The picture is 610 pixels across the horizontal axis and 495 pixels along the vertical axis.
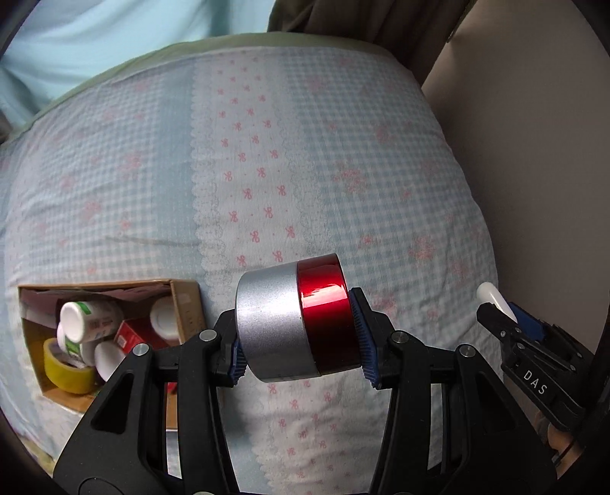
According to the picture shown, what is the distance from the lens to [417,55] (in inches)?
19.22

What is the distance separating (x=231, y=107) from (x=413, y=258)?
387 millimetres

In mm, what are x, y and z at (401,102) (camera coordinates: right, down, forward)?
(208, -280, 416)

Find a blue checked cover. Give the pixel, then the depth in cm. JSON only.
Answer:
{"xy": [343, 171], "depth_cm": 35.0}

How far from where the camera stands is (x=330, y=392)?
0.273 meters

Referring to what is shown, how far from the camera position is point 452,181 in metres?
0.394

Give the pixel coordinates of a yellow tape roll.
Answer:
[65, 366]

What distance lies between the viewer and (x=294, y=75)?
38.4 cm

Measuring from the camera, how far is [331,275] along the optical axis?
86 mm

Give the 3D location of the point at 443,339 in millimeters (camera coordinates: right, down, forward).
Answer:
(230, 176, 308)

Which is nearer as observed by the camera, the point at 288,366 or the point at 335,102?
the point at 288,366

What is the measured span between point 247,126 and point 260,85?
10.2 centimetres

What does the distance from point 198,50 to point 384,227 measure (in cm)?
54.1

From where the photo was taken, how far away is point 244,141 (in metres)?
0.335

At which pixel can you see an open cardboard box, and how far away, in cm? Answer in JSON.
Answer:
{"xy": [183, 305], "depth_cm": 20.5}

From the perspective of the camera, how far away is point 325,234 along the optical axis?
1.064 ft

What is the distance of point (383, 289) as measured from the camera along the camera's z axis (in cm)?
32.1

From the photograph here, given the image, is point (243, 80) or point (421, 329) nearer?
point (421, 329)

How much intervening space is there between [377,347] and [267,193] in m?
0.281

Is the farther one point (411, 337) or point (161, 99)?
point (161, 99)
